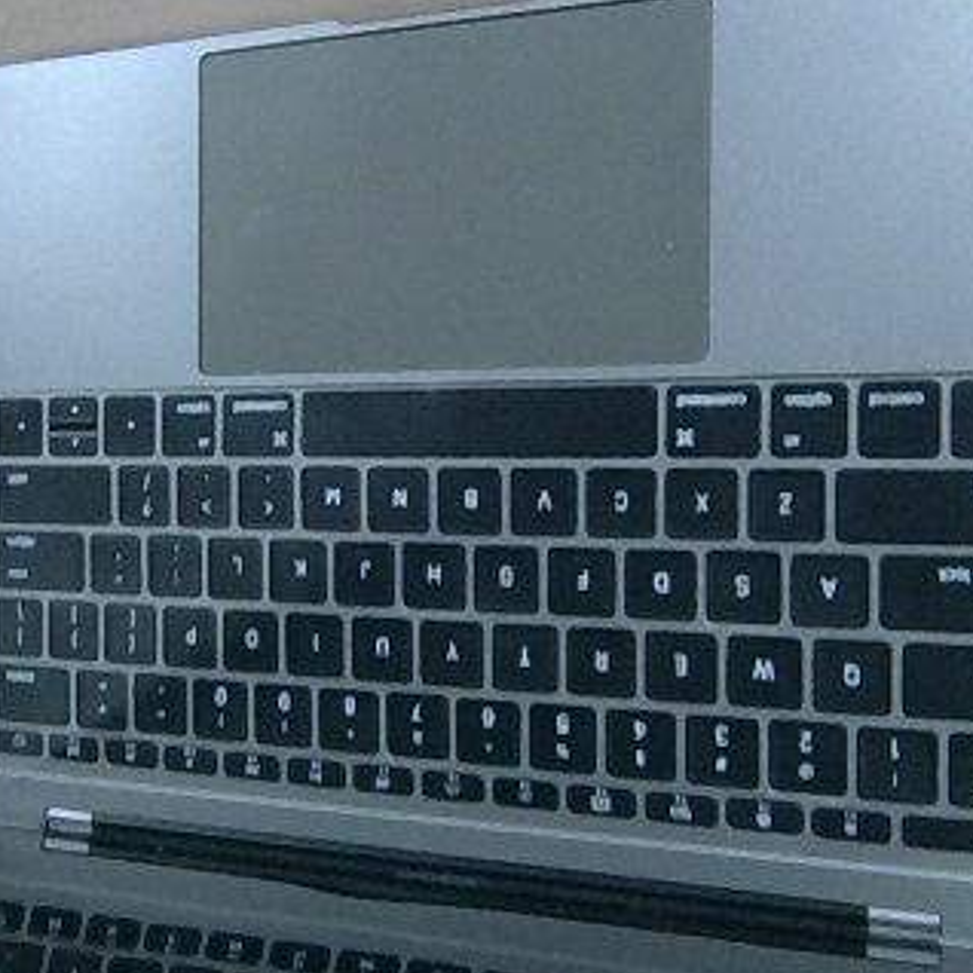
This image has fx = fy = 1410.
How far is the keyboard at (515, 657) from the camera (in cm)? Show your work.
Actual size ~ 10.5 cm
Endpoints: (515, 387), (515, 821)
Apparent size = 821 - 387 = 434 px
Distance = focal length * actual size / apparent size = 1410 * 10.5 / 434 = 34.1 cm
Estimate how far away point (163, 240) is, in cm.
37.9
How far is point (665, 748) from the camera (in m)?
0.326
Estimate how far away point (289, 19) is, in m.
0.373
